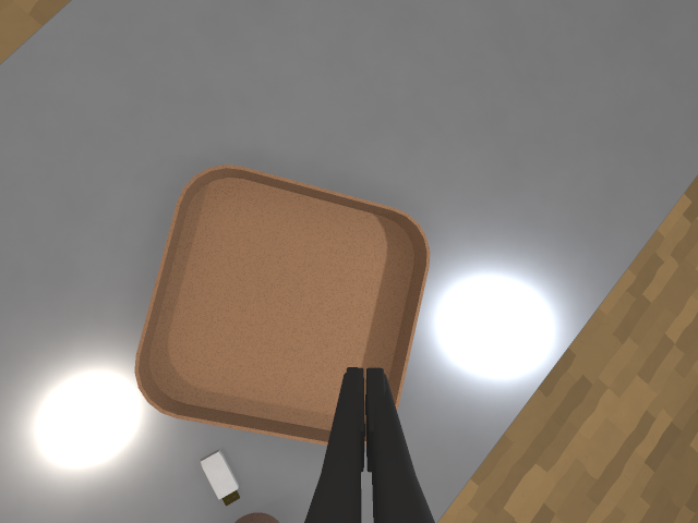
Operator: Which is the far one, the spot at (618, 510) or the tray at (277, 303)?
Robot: The spot at (618, 510) is farther.
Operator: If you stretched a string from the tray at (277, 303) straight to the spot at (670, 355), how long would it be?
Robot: Looks like 163.3 cm.
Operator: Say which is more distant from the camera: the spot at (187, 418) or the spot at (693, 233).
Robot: The spot at (693, 233) is the farther one.
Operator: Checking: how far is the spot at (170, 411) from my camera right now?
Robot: I'd estimate 40.0 cm.
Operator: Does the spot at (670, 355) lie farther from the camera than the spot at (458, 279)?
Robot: yes
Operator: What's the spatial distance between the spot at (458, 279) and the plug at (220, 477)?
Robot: Roughly 29.5 cm.
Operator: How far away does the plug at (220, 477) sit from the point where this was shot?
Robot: 43.3 cm or so.
